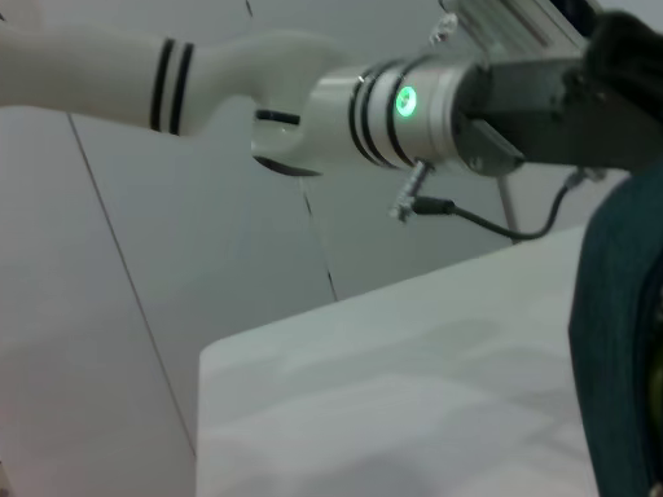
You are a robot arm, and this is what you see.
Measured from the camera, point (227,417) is 56 cm away.
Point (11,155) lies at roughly 148 cm from the camera.
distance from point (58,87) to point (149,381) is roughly 127 cm
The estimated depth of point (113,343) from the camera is 158 cm.
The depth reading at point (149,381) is 161 cm.
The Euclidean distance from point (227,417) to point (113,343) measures 109 cm.
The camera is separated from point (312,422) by 51 cm.
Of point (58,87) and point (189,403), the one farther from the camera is point (189,403).
